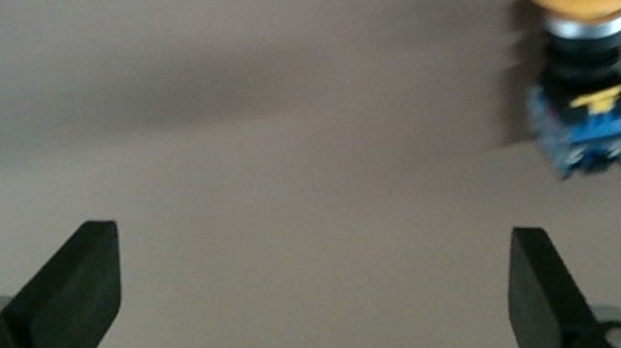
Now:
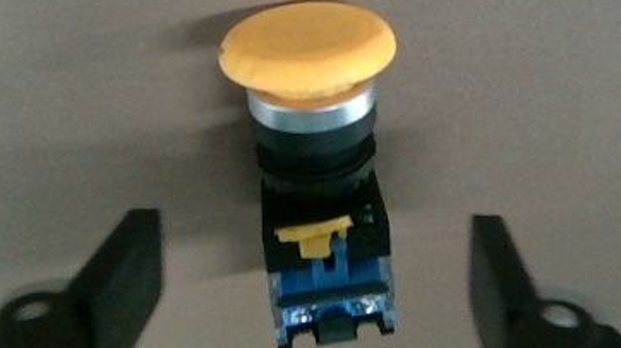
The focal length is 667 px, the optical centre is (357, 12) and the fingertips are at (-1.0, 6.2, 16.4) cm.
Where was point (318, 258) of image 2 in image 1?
[598, 114]
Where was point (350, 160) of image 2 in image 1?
[610, 57]
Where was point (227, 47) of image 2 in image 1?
out of view
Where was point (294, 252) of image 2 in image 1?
[582, 112]
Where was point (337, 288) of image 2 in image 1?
[600, 137]
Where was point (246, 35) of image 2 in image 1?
out of view
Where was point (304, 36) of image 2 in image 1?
out of view
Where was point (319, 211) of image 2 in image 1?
[594, 87]
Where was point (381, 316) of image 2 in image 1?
out of view
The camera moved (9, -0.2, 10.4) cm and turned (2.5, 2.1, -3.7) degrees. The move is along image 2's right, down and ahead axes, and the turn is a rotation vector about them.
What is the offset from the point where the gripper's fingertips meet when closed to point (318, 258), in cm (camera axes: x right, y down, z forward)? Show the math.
In image 1: (598, 114)
Lens distortion: small
Without the rotation = (598, 114) rotated by (-2.5, -2.1, 3.7) degrees = (565, 157)
Parallax in x = 565 − 318 = 247 px
Pixels from centre = 565 − 357 = 208 px
Depth = (focal length × move right − pixels from centre × move ahead) ÷ parallax = (667 × 9 − 208 × 10.4) ÷ 247 = (6003 − 2163.2) ÷ 247 = 3839.8 ÷ 247 = 15.5 cm
Right of the camera = (x − centre x) × depth ÷ focal length = (318 − 357) × 15.5 ÷ 667 = -0.9 cm
Down from the camera = (y − centre y) × depth ÷ focal length = (258 − 12) × 15.5 ÷ 667 = 5.7 cm
From the fingertips = (right, down, depth) − fingertips = (-0.9, 5.7, 15.5) − (-1.0, 6.2, 16.4) = (0.1, -0.5, -0.9) cm
Would the fingertips close on that exact spot? yes
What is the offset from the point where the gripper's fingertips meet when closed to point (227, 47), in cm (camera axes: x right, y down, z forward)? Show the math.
In image 1: out of view, so can't triangulate
Depth ≈ 14.6 cm
Right of the camera = (x − centre x) × depth ÷ focal length = (227 − 357) × 14.6 ÷ 667 = -2.8 cm
Down from the camera = (y − centre y) × depth ÷ focal length = (47 − 12) × 14.6 ÷ 667 = 0.8 cm
From the fingertips = (right, down, depth) − fingertips = (-2.8, 0.8, 14.6) − (-1.0, 6.2, 16.4) = (-1.8, -5.4, -1.8) cm
Would the fingertips close on that exact spot? no
